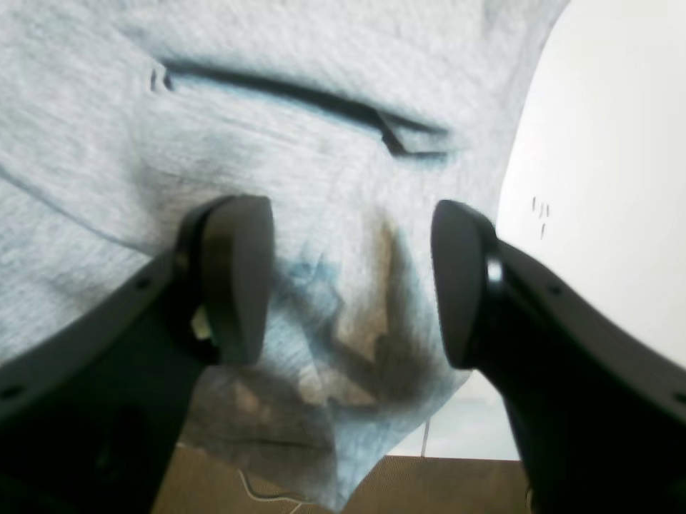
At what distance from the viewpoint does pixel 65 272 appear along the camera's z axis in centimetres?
15.6

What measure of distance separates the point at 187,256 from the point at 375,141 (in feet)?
0.320

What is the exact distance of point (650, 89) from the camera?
164 mm

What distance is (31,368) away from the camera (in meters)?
0.059

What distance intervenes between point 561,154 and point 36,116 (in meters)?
0.208

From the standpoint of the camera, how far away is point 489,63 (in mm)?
124

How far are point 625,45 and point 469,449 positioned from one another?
0.193 meters

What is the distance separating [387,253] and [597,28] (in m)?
0.125

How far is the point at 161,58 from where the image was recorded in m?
0.139

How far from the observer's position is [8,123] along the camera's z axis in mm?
143

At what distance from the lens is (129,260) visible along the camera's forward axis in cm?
15.6

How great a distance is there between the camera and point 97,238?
15.5cm

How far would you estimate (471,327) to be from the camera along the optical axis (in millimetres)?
84

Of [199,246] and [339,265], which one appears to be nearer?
[199,246]

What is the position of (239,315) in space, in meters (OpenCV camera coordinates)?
(-0.023, 0.013, 0.087)

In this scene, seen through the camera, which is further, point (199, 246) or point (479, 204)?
point (479, 204)

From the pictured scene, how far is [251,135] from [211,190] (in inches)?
1.01

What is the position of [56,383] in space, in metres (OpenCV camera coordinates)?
(-0.040, 0.018, 0.055)

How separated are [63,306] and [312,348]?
0.333 ft

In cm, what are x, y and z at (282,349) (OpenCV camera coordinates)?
(-2.5, 3.9, 16.5)

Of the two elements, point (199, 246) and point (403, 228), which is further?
point (403, 228)
